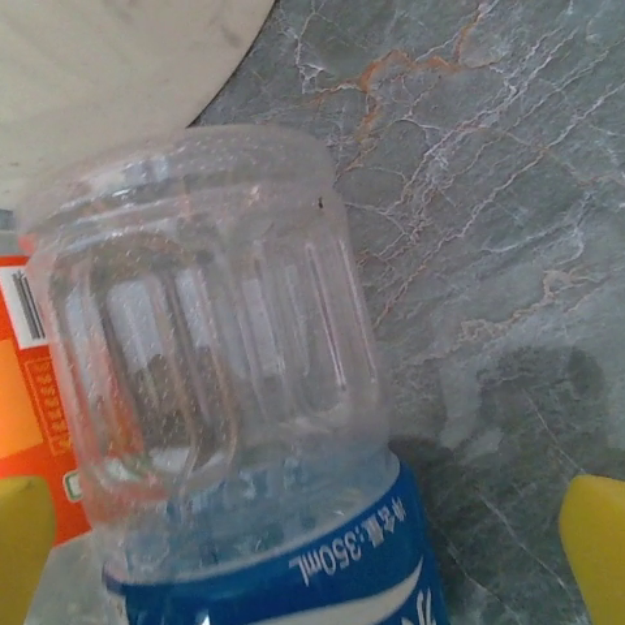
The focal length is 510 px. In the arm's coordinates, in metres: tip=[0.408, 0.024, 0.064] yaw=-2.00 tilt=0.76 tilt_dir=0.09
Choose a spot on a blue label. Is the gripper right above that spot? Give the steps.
Blue label: at (370, 572)
Going straight down, the gripper lands at: (306, 499)
Gap right in the picture ≈ 0.013 m
Gap up in the picture ≈ -0.011 m
Picture right, in the arm's axes = (cos(yaw), sin(yaw)) = (cos(-2.00), sin(-2.00)) = (-0.416, -0.909)
Picture up, in the arm's axes = (-sin(yaw), cos(yaw)) = (0.909, -0.416)
Move = gap right × picture right + gap up × picture up = 0.013 × (-0.416, -0.909) + (-0.011) × (0.909, -0.416) = (-0.015, -0.007) m
New position = tip + move = (0.408, 0.024) + (-0.015, -0.007) = (0.393, 0.017) m
Distance to move = √((-0.015)² + (-0.007)²) = 0.017 m
Lined up (within 0.02 m)? 0.017 < 0.02, so yes
